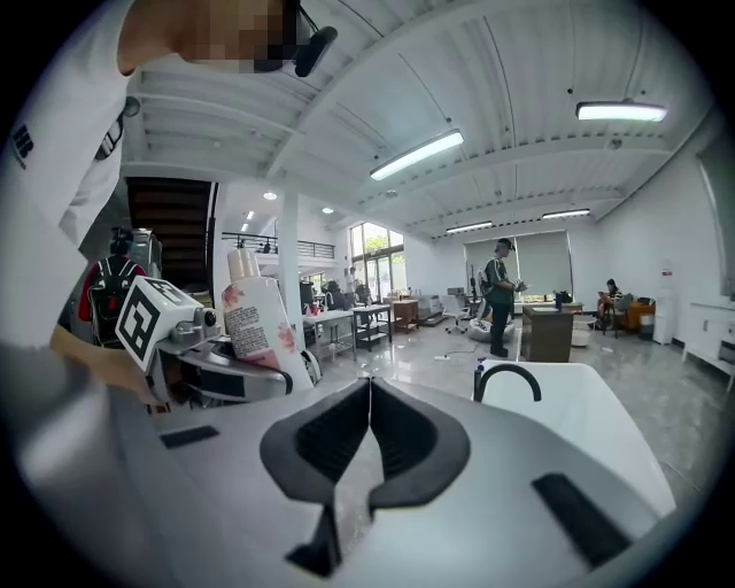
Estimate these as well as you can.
* **depth to the point at (296,194):** 2.4 m
* **depth of the point at (389,198):** 3.0 m
* **the bottle at (255,323) / the point at (345,315) distance:** 2.7 m
